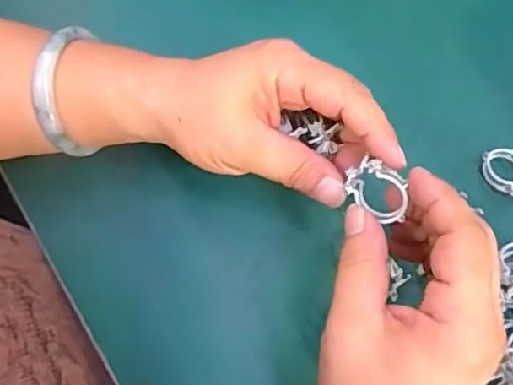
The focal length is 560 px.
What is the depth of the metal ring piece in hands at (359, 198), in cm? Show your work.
Edge pixels: (346, 170), (405, 215)
Actual size ≈ 3.3 cm
Size in pixels = √((405 − 346)² + (215 − 170)²) = 74 px
Distance = focal length × actual size ÷ size in pixels = 560 × 3.3 ÷ 74 = 25.0 cm
